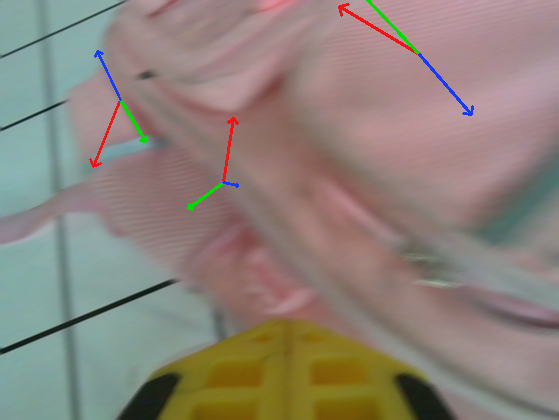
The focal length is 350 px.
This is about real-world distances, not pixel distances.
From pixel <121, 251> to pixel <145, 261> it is 0.8 inches.
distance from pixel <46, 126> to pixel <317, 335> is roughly 12.8 inches
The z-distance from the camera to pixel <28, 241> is 10.3 inches.
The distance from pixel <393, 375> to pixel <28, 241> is 11.4 inches.
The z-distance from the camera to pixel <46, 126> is 11.9 inches.
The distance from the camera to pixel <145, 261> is 9.2 inches.
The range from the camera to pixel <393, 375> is 2.5 inches.
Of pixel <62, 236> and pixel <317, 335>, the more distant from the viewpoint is pixel <62, 236>.
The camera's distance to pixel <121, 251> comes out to 9.5 inches.
